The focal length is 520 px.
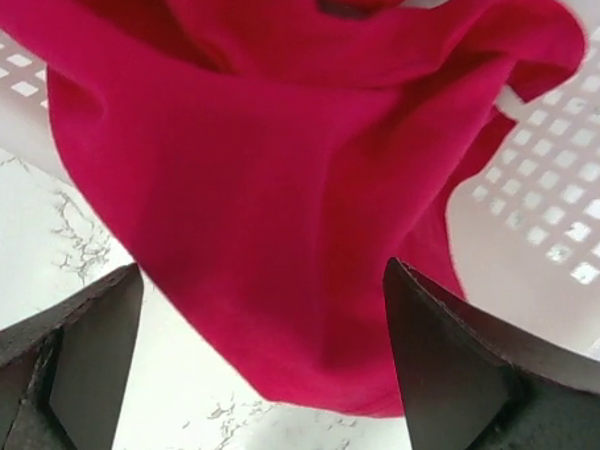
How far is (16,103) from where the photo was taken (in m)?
0.149

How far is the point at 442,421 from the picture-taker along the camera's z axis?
0.103 m

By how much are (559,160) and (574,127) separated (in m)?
0.015

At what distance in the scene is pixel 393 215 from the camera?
0.573 feet

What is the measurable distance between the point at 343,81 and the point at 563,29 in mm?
86

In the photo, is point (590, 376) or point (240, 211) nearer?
point (590, 376)

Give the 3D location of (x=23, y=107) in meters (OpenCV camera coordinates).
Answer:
(-0.083, -0.035, 0.149)

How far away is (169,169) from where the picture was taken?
0.140 m

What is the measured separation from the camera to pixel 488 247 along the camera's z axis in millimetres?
221

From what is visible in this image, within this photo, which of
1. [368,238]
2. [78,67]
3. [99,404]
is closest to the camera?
[99,404]

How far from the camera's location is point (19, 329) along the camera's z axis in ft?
0.298

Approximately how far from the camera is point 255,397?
0.312 meters

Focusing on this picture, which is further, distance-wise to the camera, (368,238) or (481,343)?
(368,238)

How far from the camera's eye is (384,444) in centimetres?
32.5

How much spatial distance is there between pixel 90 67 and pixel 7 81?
0.123ft

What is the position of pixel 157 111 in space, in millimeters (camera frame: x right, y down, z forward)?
(-39, -31, 138)

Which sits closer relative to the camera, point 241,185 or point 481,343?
point 481,343

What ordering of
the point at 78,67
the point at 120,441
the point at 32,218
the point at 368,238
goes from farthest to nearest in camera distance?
the point at 120,441 → the point at 32,218 → the point at 368,238 → the point at 78,67

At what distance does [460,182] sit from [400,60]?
79 millimetres

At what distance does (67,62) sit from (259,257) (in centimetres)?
7.5

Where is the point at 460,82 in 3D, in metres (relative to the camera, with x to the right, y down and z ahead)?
(0.059, -0.052, 0.191)

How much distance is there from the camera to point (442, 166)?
0.183 m

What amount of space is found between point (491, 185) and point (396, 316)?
0.122 meters
